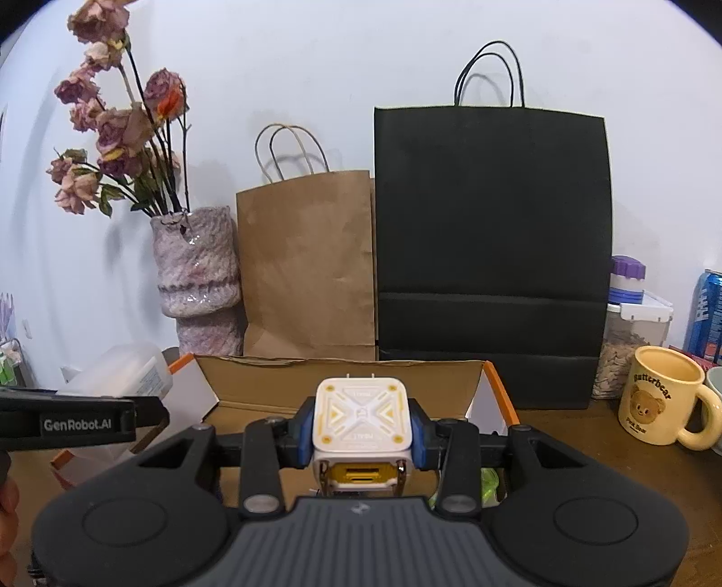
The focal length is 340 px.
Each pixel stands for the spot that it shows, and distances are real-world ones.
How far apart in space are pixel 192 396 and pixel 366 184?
0.321 metres

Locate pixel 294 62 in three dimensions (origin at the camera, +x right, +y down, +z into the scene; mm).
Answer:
(-103, -398, 383)

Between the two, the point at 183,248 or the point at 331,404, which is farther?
the point at 183,248

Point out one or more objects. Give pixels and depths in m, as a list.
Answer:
- white-and-yellow cube charger [362, 418]: 0.118 m
- orange-edged cardboard box [451, 382]: 0.320 m

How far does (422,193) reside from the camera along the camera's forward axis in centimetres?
31.2

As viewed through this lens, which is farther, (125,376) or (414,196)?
(414,196)

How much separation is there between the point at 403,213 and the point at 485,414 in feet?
0.684

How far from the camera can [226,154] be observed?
0.459 m

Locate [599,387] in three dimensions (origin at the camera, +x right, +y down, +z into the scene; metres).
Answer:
(0.286, 0.074, 0.327)

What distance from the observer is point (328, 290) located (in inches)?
16.13

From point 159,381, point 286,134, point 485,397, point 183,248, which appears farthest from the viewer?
point 286,134

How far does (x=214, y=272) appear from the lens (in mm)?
426

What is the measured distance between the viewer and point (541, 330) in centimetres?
31.7

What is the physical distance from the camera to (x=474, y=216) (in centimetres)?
30.5

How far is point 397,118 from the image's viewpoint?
29.5cm

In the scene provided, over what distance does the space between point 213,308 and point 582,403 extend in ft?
1.597

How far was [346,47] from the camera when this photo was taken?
0.359 meters

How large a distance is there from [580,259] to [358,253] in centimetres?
25.4
